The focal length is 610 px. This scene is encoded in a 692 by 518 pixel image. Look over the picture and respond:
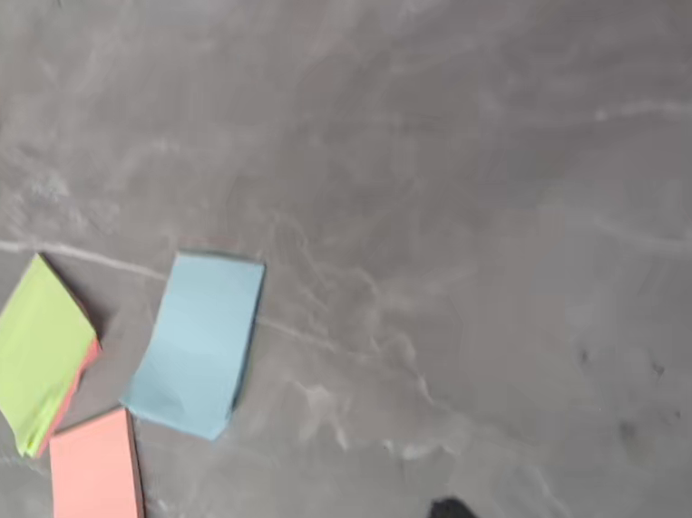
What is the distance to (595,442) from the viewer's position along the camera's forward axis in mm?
243

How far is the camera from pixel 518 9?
0.28m

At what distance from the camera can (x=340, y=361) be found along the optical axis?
0.900 feet

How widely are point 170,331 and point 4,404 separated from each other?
4.79 inches

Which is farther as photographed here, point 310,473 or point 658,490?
point 310,473

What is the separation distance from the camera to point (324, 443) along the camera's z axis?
269mm

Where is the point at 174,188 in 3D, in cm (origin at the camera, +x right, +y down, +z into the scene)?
(-9.3, -3.6, 32.3)

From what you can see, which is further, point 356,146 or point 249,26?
point 249,26

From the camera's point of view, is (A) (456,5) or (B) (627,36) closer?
(B) (627,36)

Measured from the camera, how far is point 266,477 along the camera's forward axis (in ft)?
0.90

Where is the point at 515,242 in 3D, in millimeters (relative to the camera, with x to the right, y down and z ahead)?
(62, -8, 264)

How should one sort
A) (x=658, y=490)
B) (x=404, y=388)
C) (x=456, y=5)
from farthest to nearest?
(x=456, y=5) > (x=404, y=388) > (x=658, y=490)

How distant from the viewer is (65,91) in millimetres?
368

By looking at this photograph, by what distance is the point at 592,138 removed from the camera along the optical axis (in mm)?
263

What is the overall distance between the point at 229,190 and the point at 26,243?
0.15 m

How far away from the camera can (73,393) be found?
31.5 centimetres

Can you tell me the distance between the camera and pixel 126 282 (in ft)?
1.05

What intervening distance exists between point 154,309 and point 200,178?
0.227 feet

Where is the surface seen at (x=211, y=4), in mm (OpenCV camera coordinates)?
(-78, -141, 342)

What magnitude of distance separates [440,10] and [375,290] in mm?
125

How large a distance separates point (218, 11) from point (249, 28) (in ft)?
0.09

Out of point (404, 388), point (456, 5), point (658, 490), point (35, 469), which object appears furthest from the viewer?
point (35, 469)

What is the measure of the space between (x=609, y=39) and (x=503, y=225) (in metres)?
0.08
